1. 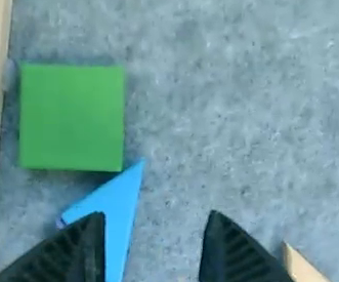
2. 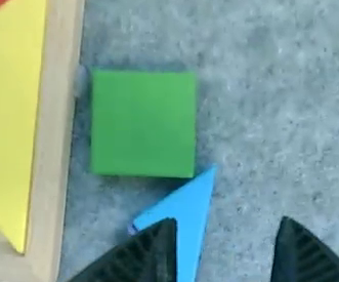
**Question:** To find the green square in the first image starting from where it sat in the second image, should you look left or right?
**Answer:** Left

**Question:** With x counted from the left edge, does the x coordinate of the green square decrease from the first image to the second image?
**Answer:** No

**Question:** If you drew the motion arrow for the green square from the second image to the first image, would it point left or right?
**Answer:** Left

